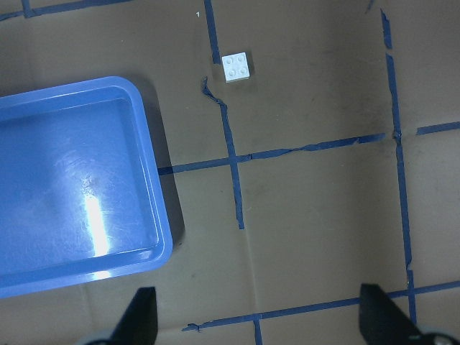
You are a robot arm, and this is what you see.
<question>Which way should the end effector shift to line up with the blue tray at (83, 218), left or right?</question>
<answer>left</answer>
<question>Still short of the blue tray at (83, 218) after the jaws advance 61 cm straight ahead? Reply YES or NO.</question>
<answer>NO.</answer>
